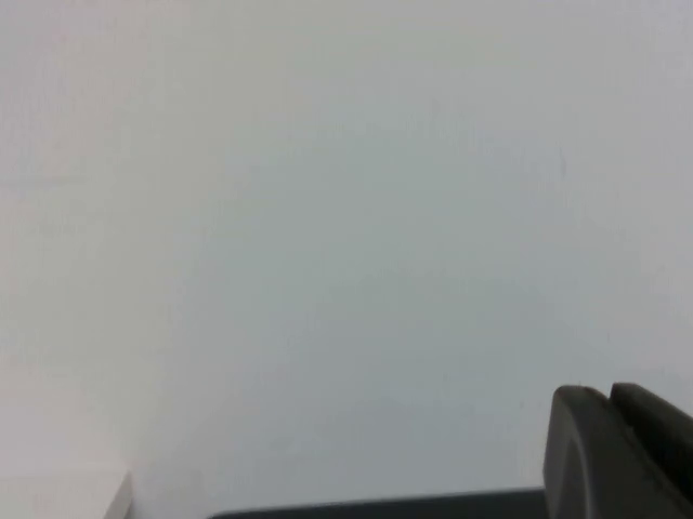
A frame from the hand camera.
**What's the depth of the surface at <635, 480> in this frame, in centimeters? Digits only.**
8.3

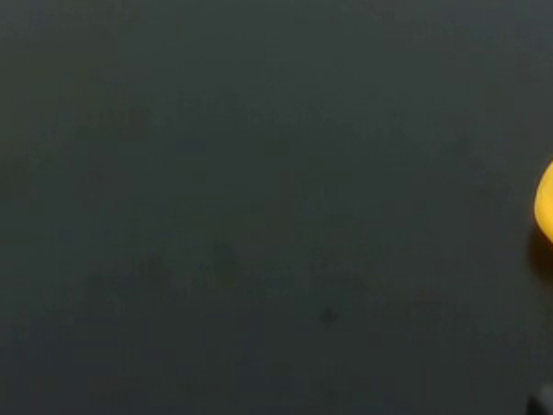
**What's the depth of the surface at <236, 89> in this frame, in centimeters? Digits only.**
55.0

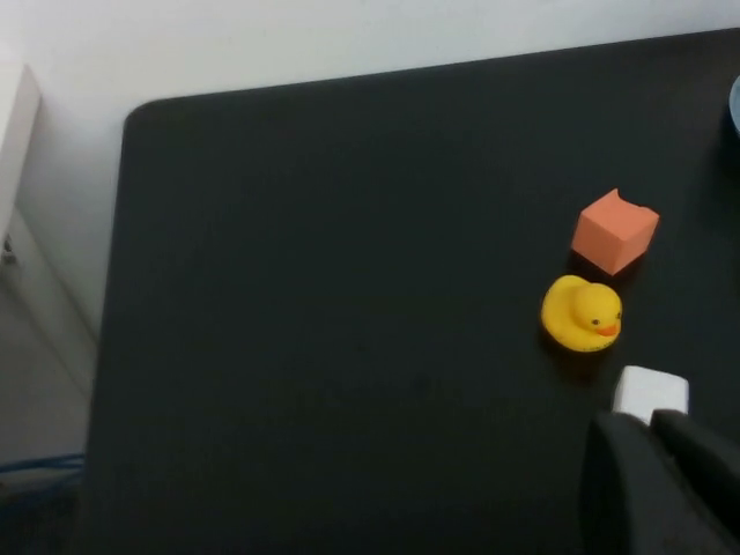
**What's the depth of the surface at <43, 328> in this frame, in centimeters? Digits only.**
84.4

